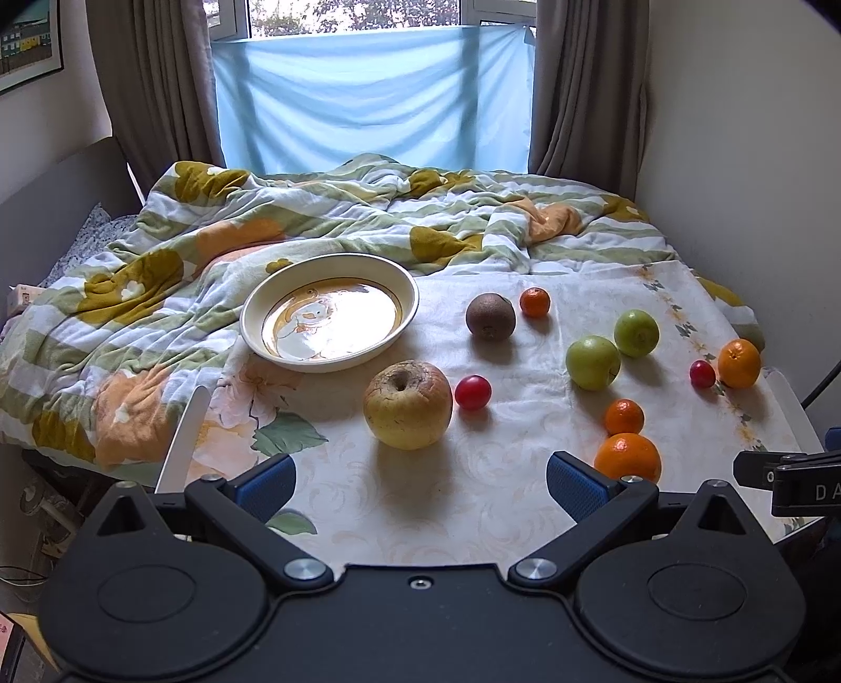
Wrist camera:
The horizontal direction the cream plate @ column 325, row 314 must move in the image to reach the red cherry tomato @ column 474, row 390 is right.
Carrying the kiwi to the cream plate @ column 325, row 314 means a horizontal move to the left in the frame.
